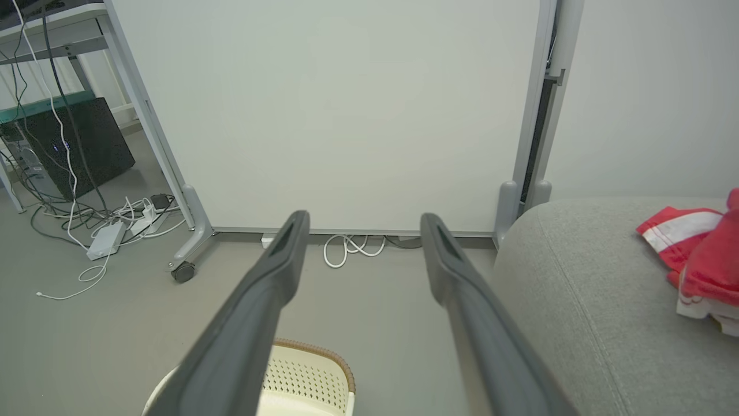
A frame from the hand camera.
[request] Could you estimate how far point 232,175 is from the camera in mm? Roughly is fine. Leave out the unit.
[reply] 857
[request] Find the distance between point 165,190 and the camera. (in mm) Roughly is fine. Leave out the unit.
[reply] 1574
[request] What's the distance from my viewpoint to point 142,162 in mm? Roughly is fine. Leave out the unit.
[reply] 2030
